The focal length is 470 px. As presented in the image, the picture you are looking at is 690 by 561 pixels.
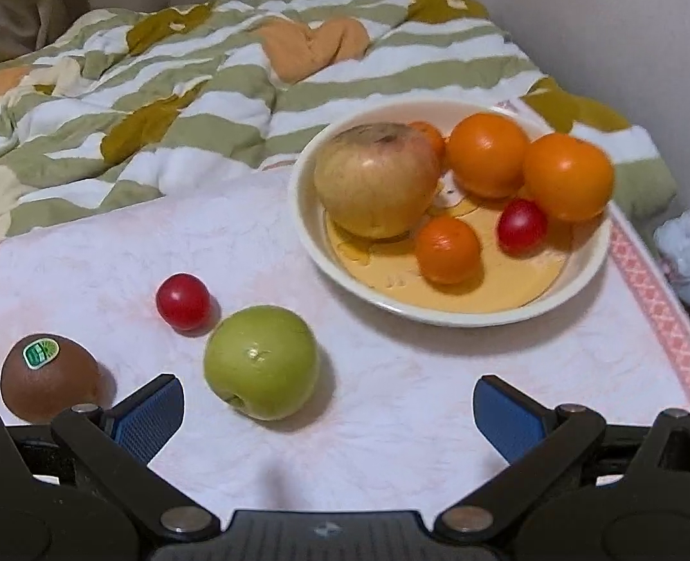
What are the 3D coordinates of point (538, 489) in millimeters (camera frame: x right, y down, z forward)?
(30, 32, 65)

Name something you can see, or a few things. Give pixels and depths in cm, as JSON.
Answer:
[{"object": "green fruit", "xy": [262, 363], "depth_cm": 20.5}, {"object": "kiwi", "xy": [50, 376], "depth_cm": 21.0}]

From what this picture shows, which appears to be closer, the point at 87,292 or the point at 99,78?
the point at 87,292

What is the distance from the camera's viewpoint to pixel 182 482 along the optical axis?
212 millimetres

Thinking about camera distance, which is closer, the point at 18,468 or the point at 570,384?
the point at 18,468

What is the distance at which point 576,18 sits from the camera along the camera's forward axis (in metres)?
0.788

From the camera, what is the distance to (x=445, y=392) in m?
0.235

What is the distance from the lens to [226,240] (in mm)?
306

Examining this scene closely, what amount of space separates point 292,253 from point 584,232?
0.597ft

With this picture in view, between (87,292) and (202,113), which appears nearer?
(87,292)

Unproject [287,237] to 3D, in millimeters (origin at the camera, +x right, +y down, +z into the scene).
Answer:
(-37, -27, 305)

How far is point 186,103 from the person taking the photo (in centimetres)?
72.4

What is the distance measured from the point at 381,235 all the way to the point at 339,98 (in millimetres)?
544

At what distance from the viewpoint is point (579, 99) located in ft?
1.742

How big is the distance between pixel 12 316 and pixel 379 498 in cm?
26.7

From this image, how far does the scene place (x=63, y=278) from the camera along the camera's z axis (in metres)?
0.295

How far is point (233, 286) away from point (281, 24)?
0.741 m

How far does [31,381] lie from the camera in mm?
207
